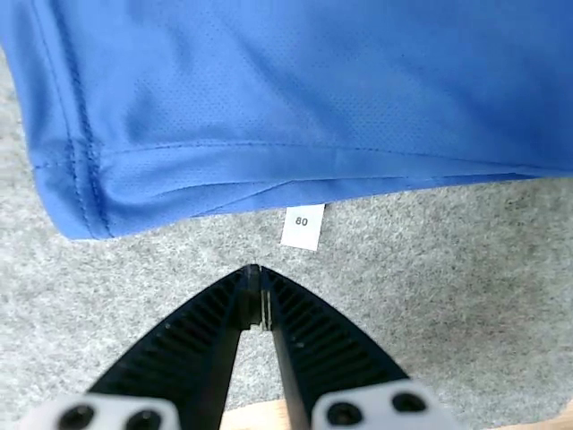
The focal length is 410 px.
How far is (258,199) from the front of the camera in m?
0.149

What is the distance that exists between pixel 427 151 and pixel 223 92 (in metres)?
0.072

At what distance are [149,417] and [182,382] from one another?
0.039 ft

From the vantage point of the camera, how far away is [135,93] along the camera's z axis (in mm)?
132

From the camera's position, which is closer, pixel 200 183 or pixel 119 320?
pixel 200 183

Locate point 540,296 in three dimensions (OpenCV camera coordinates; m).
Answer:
(0.114, 0.037, 0.176)

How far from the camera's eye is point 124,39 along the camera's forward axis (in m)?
0.127

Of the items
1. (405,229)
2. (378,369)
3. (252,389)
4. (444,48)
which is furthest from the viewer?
(252,389)

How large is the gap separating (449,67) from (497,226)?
6.8 cm

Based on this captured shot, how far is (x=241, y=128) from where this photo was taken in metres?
0.135

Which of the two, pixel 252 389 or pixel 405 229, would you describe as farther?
pixel 252 389

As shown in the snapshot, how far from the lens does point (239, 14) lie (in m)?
0.124

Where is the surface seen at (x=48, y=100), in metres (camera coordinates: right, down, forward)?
(-0.075, -0.036, 0.134)

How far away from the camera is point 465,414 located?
0.211 metres

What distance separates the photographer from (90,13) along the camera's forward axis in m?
0.124

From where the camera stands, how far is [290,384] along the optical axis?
0.294 ft

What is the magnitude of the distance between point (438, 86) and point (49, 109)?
0.418 ft

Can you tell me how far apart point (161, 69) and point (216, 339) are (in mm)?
85

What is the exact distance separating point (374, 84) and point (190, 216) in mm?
78

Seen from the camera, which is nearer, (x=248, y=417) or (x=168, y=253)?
(x=168, y=253)

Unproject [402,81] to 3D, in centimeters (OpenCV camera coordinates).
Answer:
(4.0, -4.1, 13.1)

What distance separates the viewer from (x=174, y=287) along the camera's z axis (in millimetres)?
176

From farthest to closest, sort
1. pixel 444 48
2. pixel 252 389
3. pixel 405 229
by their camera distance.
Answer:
1. pixel 252 389
2. pixel 405 229
3. pixel 444 48
